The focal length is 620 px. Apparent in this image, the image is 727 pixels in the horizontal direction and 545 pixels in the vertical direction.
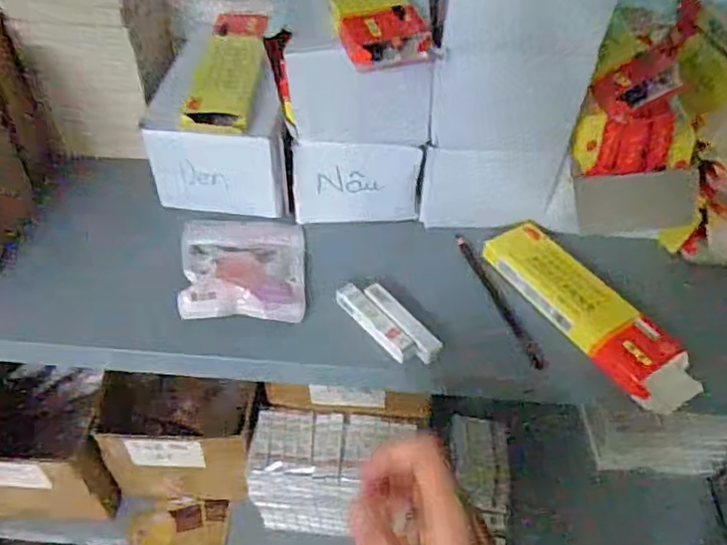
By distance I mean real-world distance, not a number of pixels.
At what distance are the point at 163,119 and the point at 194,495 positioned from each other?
0.631 m

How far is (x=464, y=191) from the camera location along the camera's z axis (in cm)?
67.0

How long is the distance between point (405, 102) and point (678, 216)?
1.063 ft

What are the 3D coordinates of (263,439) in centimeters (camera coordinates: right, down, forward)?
(-13.6, 22.6, 84.4)

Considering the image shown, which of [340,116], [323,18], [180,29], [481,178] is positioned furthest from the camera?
[180,29]

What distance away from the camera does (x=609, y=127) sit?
0.606 m

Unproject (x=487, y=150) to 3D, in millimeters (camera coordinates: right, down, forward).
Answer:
(127, -125, 640)

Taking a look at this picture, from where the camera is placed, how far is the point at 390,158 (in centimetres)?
63.4

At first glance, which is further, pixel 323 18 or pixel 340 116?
pixel 340 116

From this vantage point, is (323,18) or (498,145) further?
(498,145)

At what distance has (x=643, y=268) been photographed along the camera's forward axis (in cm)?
71.7

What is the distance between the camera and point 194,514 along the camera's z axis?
0.984 metres

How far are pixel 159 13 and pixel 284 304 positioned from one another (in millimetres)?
389

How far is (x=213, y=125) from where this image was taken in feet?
1.997

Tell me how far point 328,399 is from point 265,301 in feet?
0.967

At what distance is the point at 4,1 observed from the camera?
62.9 centimetres

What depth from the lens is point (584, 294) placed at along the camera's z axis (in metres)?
0.608

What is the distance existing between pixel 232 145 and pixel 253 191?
60 millimetres

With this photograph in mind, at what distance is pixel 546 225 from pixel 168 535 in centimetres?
73.3

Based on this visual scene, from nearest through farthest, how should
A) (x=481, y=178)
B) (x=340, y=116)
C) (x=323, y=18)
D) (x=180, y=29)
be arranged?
(x=323, y=18) < (x=340, y=116) < (x=481, y=178) < (x=180, y=29)

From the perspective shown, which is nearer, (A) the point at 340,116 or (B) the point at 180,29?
(A) the point at 340,116

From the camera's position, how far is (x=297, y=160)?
2.077 ft

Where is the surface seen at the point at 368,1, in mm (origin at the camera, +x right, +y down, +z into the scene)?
(4, -234, 537)
